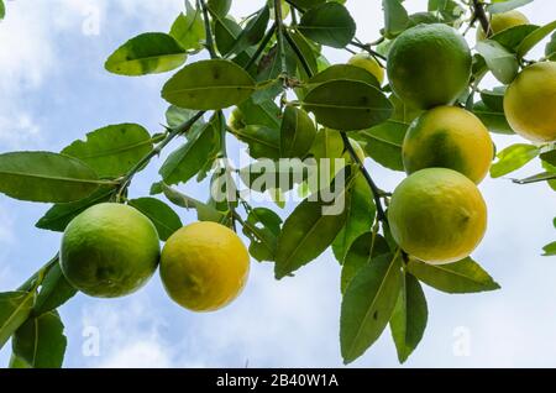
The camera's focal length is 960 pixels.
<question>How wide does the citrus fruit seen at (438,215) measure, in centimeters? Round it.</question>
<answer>Something like 6 cm.</answer>
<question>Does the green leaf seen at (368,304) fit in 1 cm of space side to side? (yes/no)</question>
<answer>no</answer>
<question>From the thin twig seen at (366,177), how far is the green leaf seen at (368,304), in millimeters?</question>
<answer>Estimated: 88 mm.</answer>
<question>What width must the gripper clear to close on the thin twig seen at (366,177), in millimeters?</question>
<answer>4 mm or so.</answer>
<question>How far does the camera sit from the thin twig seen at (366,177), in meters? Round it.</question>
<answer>It's 0.65 m away.</answer>
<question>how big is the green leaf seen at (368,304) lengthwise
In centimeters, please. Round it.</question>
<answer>7 cm, roughly.</answer>
